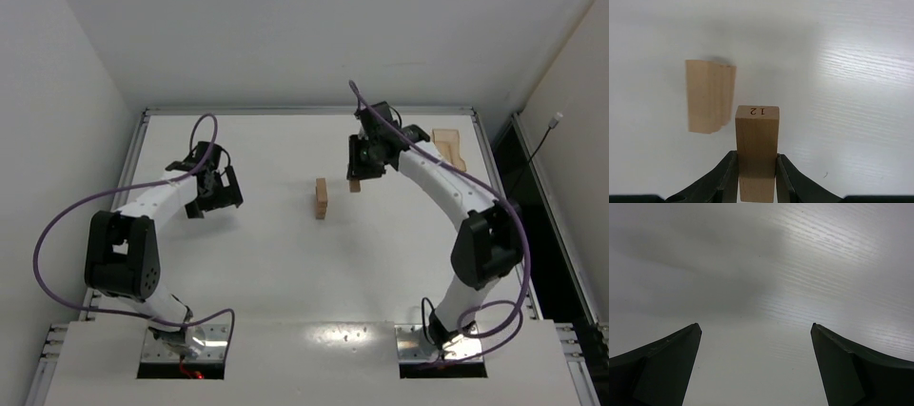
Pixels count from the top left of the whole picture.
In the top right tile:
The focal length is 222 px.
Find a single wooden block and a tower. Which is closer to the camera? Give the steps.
Single wooden block: pixel (756, 151), depth ≈ 13.3 cm
Tower: pixel (710, 95), depth ≈ 23.1 cm
Depths: 13.3 < 23.1
Closer to the camera: single wooden block
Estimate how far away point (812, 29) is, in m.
0.259
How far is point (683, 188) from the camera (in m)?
0.371
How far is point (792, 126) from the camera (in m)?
0.300
